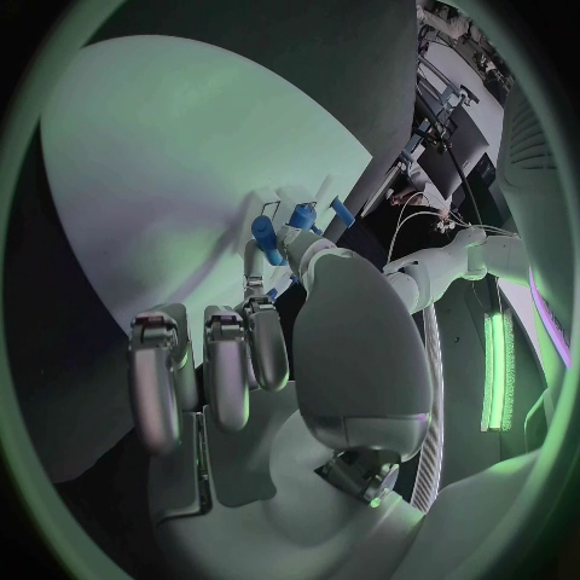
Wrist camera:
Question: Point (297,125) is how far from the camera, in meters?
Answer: approx. 0.09 meters

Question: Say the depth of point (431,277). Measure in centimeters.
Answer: approx. 27 centimeters

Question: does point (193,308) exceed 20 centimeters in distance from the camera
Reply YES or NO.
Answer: NO

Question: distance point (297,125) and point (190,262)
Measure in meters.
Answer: approx. 0.11 meters

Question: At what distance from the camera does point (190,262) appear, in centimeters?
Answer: approx. 10 centimeters

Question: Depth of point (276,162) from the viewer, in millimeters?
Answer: approx. 101 millimeters

